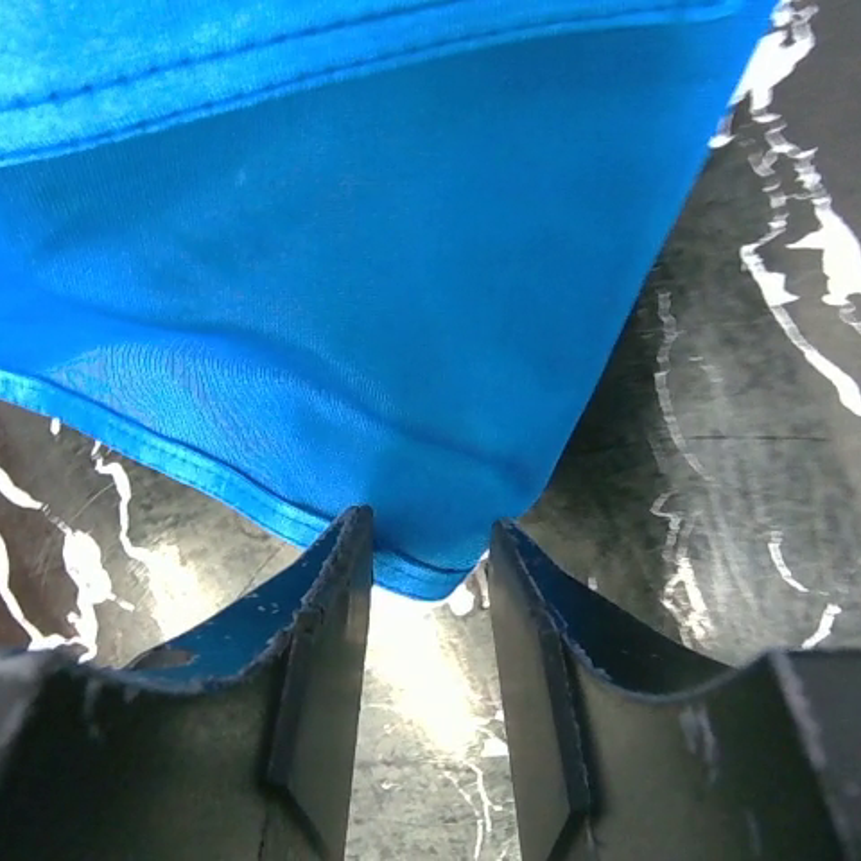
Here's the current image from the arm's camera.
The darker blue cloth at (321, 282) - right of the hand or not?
No
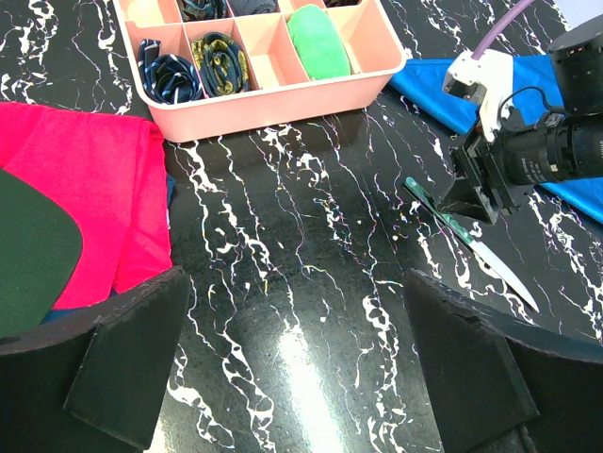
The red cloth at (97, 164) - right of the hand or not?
No
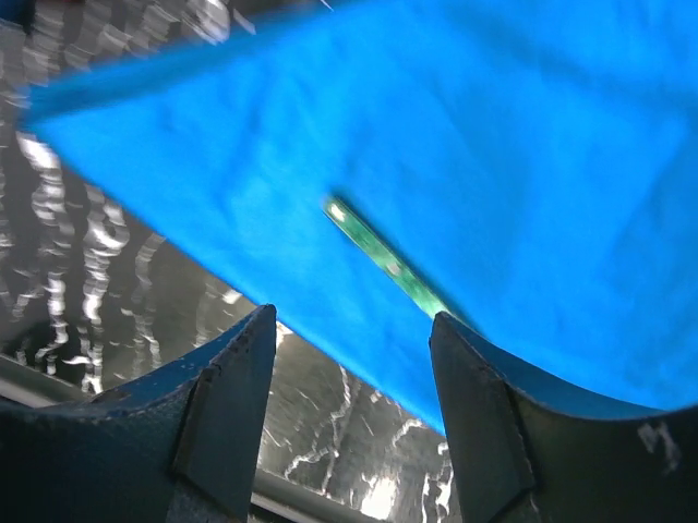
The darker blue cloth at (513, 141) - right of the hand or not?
Yes
